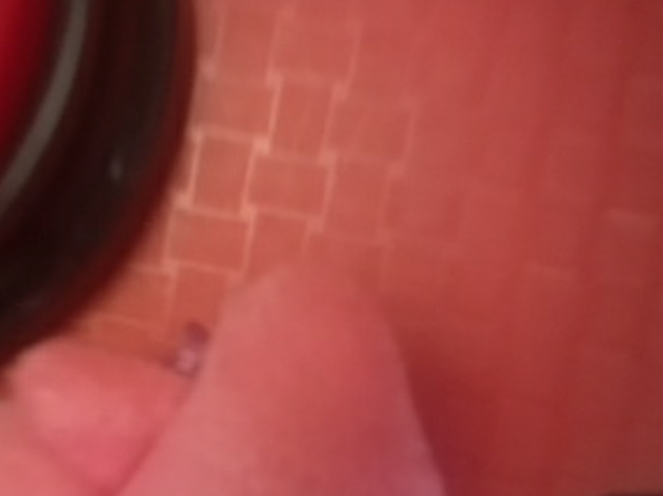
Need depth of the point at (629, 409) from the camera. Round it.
10 centimetres
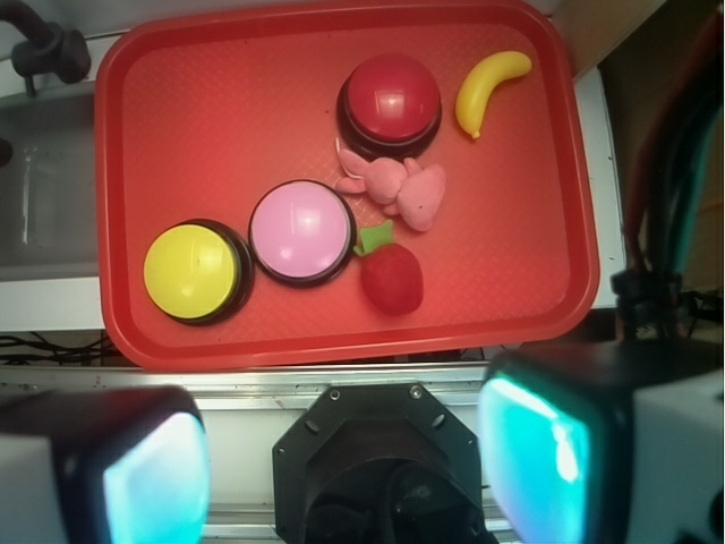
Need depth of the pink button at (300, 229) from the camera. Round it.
28 centimetres
